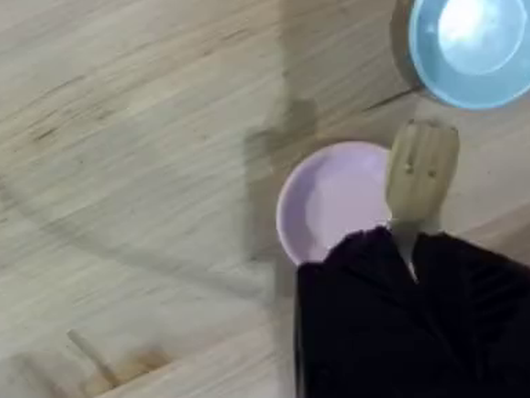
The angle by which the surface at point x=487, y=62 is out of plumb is 84°.
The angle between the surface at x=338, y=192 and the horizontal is 4°.
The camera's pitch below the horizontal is 71°.
